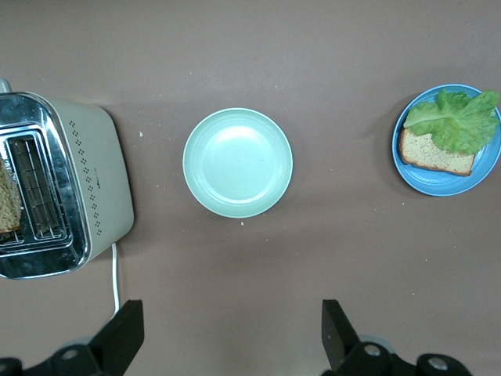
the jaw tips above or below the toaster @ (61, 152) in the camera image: Below.
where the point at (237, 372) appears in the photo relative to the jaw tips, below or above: Below.
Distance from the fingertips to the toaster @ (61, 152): 0.346 meters.
